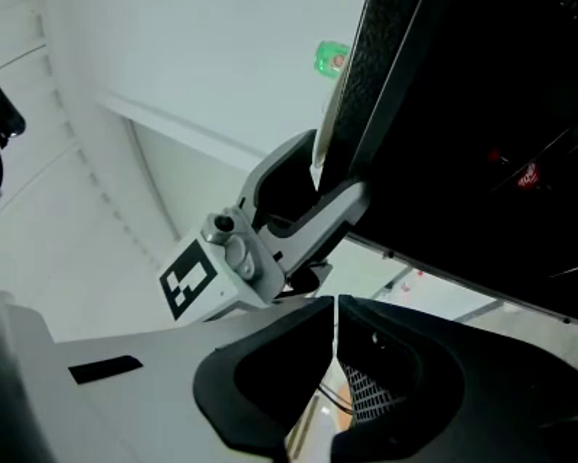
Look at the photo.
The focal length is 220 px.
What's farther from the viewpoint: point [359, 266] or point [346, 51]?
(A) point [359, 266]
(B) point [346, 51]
(A)
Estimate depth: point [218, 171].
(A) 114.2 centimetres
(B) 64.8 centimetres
(A)
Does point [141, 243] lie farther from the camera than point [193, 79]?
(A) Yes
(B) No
(A)
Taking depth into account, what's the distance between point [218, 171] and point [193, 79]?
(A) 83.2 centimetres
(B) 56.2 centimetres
(B)
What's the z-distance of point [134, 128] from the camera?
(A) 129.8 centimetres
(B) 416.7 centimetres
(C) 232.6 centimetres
(A)
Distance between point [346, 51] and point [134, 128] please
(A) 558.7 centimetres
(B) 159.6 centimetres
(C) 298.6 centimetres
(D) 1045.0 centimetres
(B)
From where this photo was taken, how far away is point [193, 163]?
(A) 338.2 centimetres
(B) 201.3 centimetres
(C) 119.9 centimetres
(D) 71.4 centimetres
(C)
